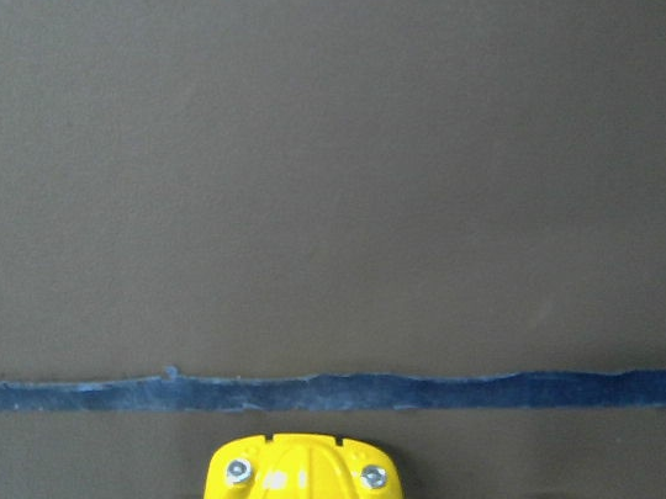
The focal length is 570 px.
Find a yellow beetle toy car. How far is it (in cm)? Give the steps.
Pixel: (283, 465)
Endpoints: (210, 466), (395, 466)
Span in the image = 395 - 210 = 185 px
Actual span ≈ 4.6 cm
Distance = focal length * actual span / span in the image = 570 * 4.6 / 185 = 14.2 cm
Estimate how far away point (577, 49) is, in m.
0.153
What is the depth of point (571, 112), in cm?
15.3
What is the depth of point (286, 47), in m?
0.151
